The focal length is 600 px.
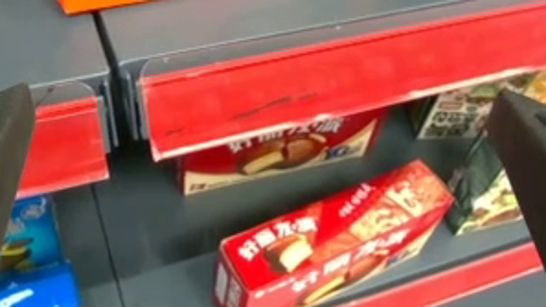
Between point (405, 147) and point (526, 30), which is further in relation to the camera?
point (405, 147)

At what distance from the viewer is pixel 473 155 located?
69.5 centimetres

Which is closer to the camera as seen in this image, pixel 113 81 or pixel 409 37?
pixel 113 81

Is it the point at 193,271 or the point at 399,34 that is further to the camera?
the point at 193,271

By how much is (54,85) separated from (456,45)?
0.649ft

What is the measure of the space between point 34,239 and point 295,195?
0.298 meters

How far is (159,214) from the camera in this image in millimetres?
673

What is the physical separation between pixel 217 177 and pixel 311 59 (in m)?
0.423

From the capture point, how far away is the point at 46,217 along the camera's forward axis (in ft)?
1.782

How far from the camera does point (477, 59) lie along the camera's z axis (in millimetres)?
319

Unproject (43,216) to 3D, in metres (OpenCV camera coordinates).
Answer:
(-0.212, 0.058, 0.539)

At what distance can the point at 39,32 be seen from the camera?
0.262 metres

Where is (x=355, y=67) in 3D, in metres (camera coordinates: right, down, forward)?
(0.039, -0.042, 0.291)

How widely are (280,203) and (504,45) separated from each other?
413mm

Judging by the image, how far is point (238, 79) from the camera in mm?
269

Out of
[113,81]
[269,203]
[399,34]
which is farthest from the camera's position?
[269,203]

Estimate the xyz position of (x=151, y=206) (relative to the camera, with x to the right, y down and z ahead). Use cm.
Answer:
(-13.9, 6.0, 67.6)

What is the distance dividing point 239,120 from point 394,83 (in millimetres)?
82

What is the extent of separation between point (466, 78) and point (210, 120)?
0.140 meters

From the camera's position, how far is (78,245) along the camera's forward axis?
25.09 inches

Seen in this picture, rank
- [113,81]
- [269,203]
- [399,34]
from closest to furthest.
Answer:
[113,81], [399,34], [269,203]

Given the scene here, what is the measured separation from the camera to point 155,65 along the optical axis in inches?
10.24

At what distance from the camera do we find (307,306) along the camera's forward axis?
0.608 meters
